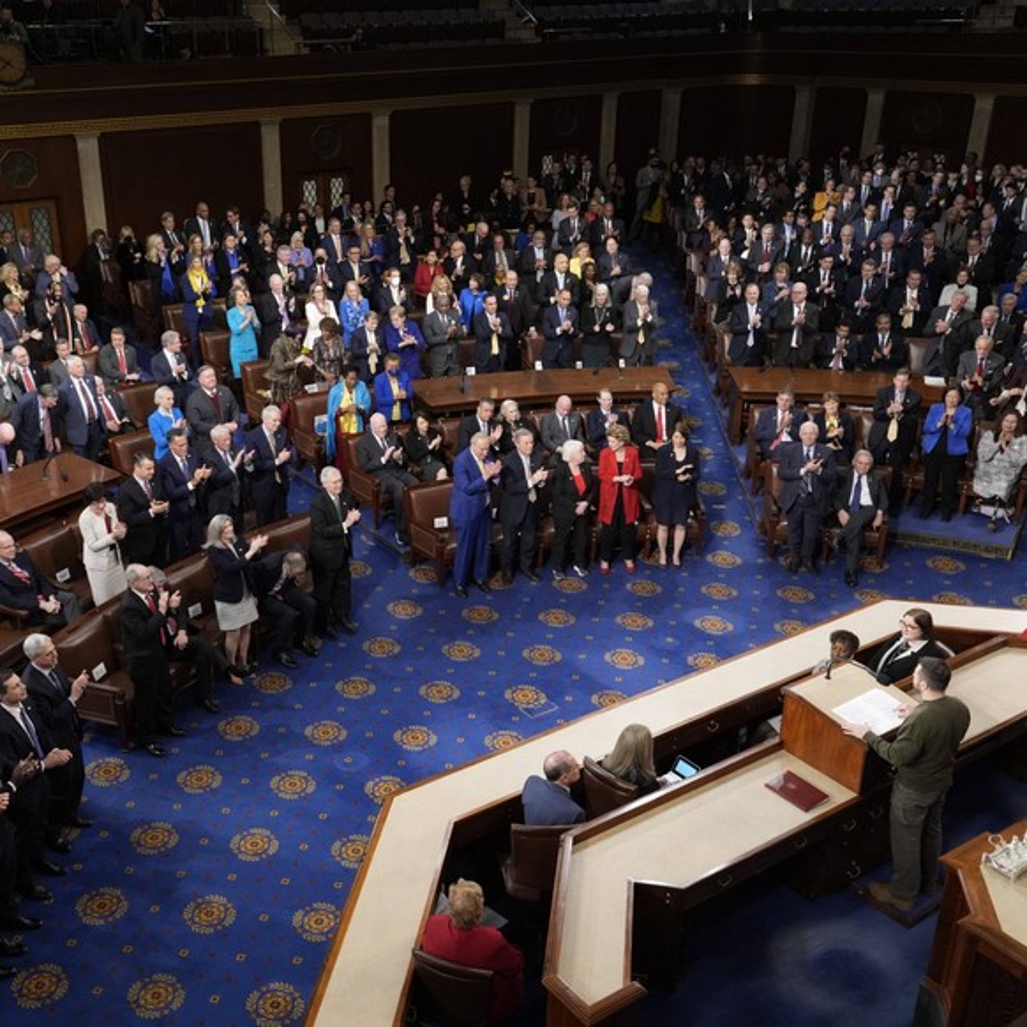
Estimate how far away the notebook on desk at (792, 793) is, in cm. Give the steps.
Opposite edges: (773, 776), (820, 806)
Real size ≈ 31.0 cm
Size in the image = √((820 − 773)² + (806 − 776)²) = 56 px
Focal length ≈ 1180 px
Distance from the camera = focal length × real size / size in the image = 1180 × 31.0 / 56 = 653.2 cm
